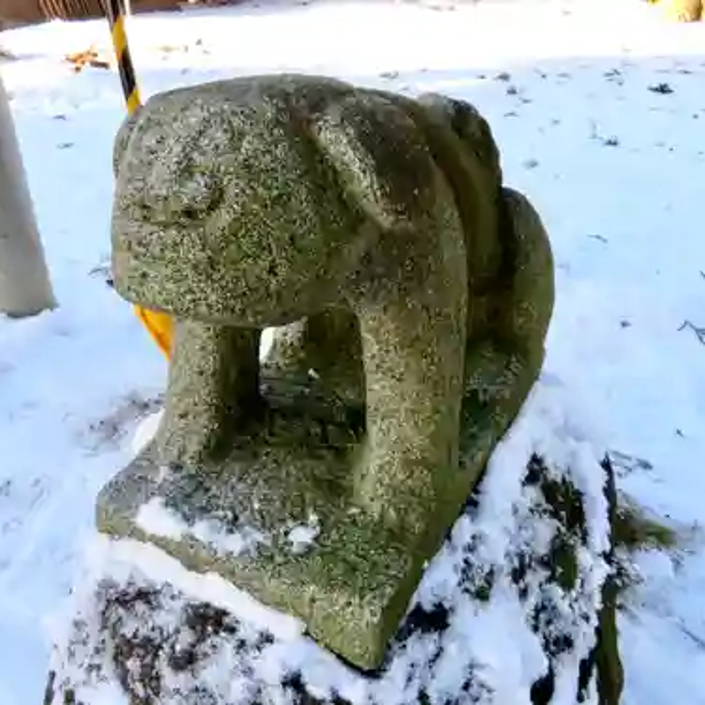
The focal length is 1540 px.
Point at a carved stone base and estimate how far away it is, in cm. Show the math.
Location: (290, 521)
Opposite edges: (117, 476), (425, 559)
Size in the image = √((425 − 117)² + (559 − 476)²) = 319 px
True size ≈ 26.6 cm
Distance = focal length × true size / size in the image = 1540 × 26.6 / 319 = 128.4 cm
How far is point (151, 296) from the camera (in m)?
1.159
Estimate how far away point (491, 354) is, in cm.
149.7
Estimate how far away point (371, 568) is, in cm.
124.1
